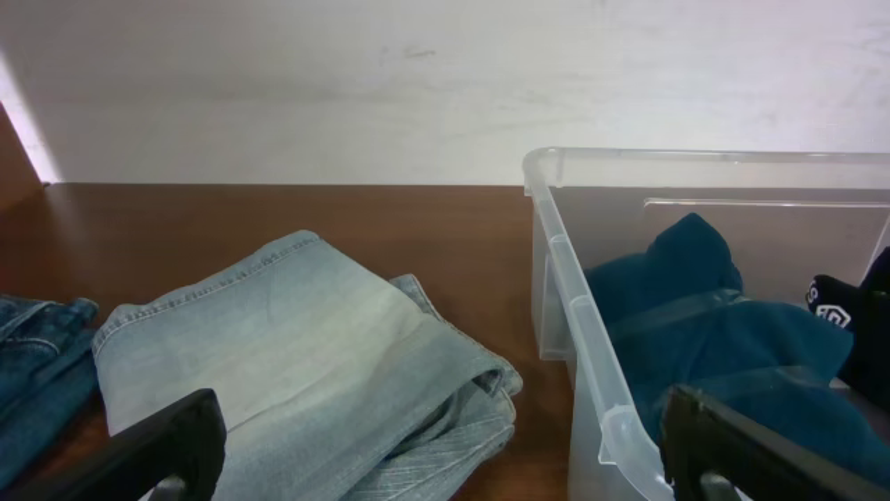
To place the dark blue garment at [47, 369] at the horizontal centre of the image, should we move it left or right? right
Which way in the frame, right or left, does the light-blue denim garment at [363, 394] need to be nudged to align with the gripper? right
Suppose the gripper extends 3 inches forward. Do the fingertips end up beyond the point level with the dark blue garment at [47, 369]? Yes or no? no
